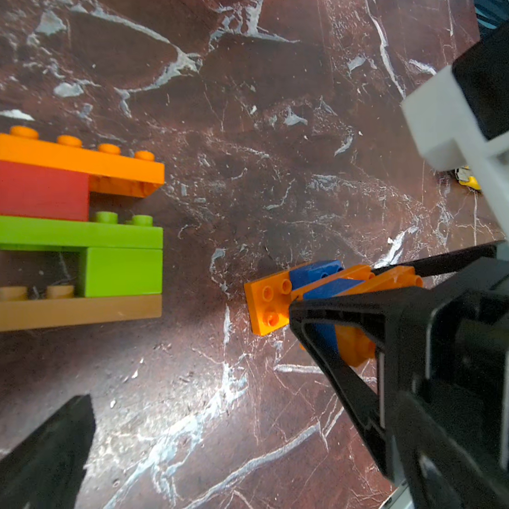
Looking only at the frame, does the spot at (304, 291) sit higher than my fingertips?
Yes.
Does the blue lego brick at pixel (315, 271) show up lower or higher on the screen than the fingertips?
The blue lego brick at pixel (315, 271) is higher in the picture.
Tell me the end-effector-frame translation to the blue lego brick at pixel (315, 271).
Move the gripper 4.8 cm to the right, 2.5 cm down and 10.7 cm forward.
